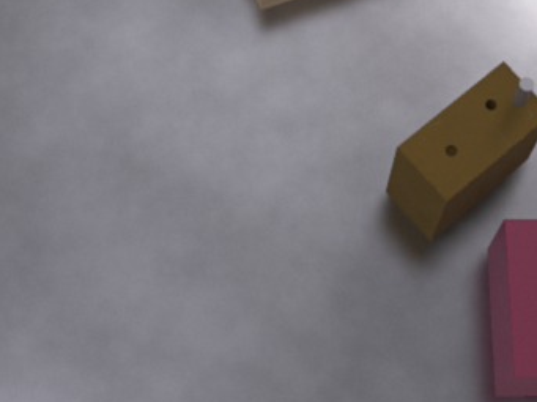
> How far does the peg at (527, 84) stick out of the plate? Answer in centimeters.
2.2 cm
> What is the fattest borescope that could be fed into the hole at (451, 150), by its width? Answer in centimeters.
0.6 cm
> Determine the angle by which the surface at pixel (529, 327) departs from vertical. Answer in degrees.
90 deg
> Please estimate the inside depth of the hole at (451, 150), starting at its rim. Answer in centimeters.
0.4 cm
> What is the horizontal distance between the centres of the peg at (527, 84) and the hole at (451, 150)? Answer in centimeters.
4.7 cm
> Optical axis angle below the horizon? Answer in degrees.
72 deg
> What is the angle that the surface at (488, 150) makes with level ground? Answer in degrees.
1 deg
